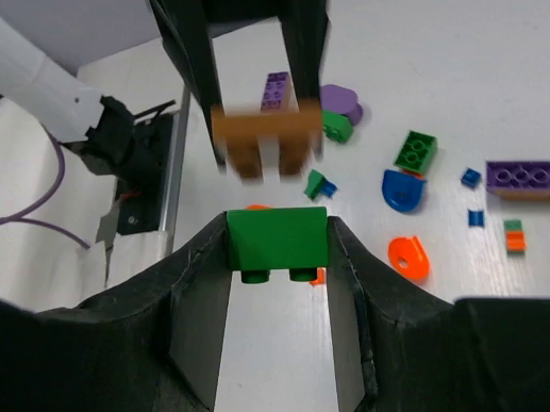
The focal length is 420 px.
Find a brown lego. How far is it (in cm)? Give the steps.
Location: (242, 136)
Opposite edges: (215, 144), (321, 136)
Size in pixels = sqrt((321 - 215)^2 + (144 - 136)^2) = 106 px
Physical size: about 3.2 cm
Distance from the camera = focal length * physical size / size in pixels = 420 * 3.2 / 106 = 12.7 cm
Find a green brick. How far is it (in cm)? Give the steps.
Location: (419, 148)
Opposite edges: (408, 170), (425, 134)
Size in pixels = sqrt((425 - 408)^2 + (170 - 134)^2) = 40 px
Physical size: about 4.7 cm
Distance from the camera = focal length * physical size / size in pixels = 420 * 4.7 / 40 = 49.4 cm
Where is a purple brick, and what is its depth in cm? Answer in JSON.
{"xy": [510, 177], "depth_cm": 40.5}
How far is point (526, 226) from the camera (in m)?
0.409
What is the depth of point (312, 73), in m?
0.149
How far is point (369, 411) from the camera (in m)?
0.071
